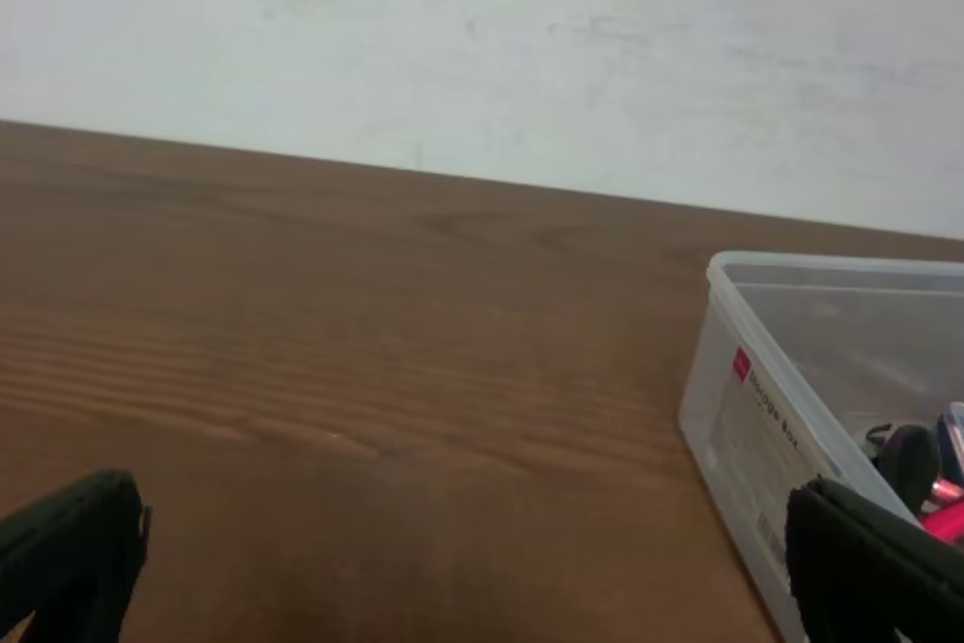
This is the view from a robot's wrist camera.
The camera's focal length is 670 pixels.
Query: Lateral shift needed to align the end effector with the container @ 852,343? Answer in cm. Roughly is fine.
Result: right 21 cm
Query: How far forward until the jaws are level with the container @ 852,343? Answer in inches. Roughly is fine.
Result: 9 in
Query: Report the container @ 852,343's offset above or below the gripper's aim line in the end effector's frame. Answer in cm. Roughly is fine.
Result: down 12 cm
